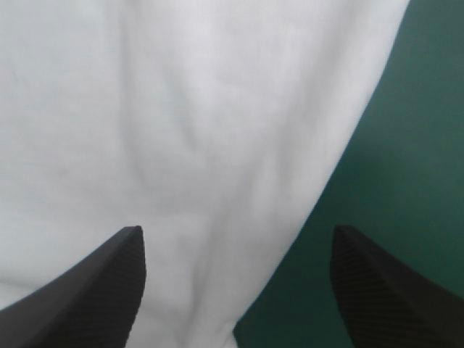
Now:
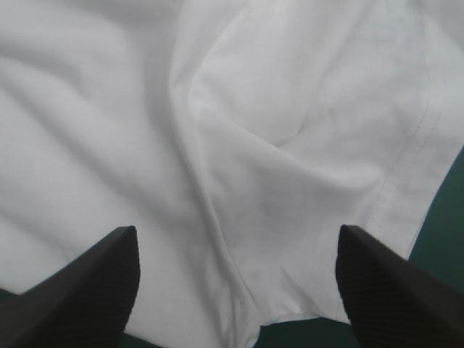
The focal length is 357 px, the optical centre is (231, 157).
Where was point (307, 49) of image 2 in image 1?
out of view
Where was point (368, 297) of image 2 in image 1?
on the gripper
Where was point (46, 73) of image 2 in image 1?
out of view
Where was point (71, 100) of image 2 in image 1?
out of view
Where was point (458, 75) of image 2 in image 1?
out of view
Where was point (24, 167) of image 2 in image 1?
out of view
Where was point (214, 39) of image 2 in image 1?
out of view
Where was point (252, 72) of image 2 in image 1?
out of view
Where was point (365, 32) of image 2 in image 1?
out of view
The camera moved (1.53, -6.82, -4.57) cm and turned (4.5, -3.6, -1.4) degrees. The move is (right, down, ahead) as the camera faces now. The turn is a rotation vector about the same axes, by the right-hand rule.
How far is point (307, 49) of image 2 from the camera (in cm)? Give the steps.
Match in image 1: out of view, so can't triangulate
Depth ≈ 17.6 cm
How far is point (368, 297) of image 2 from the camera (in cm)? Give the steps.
Match in image 1: it moves with the camera, so can't triangulate
Depth ≈ 9.8 cm
